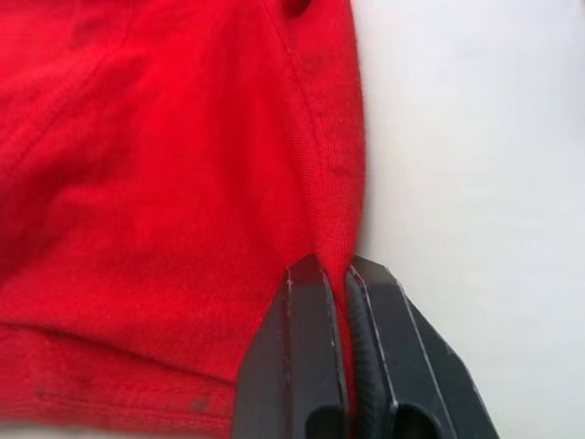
Along the camera's viewing axis, the spot at x=532, y=214 is 0.106 meters out.
Along the camera's viewing axis, the spot at x=243, y=281 is 0.097 meters out.
Along the camera's viewing axis, the spot at x=369, y=88 is 0.125 meters out.
Along the camera's viewing axis, the spot at x=7, y=148 is 0.115 meters out.
Along the camera's viewing axis, the spot at x=332, y=357 is 0.063 meters out.
Along the camera's viewing axis, the spot at x=329, y=16 is 0.131 meters out.
